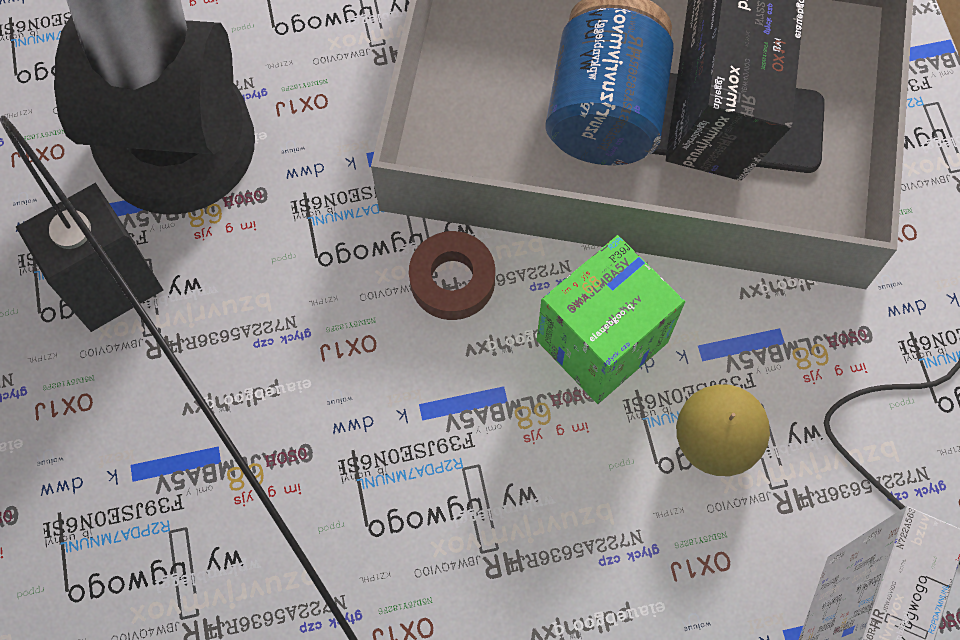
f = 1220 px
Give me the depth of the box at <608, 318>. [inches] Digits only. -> 32.9
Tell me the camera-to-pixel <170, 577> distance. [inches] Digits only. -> 33.9
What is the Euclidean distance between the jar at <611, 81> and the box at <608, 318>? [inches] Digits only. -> 7.2
